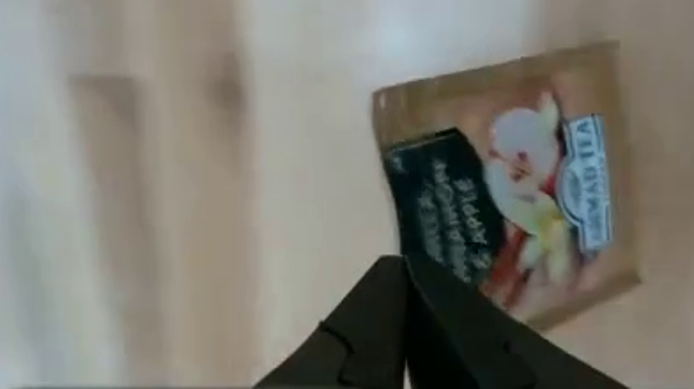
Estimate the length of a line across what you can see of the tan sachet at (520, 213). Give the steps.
True size ≈ 7.6 cm
Endpoints: (490, 67), (545, 328)
Size in pixels = sqrt((545 - 490)^2 + (328 - 67)^2) = 267 px
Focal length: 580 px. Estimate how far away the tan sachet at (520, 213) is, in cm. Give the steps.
Distance = focal length * true size / size in pixels = 580 * 7.6 / 267 = 16.5 cm
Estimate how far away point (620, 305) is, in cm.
15.9
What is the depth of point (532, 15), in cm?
14.8
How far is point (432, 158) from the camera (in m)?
0.157
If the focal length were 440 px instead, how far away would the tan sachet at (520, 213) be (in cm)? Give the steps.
Distance = focal length * true size / size in pixels = 440 * 7.6 / 267 = 12.5 cm
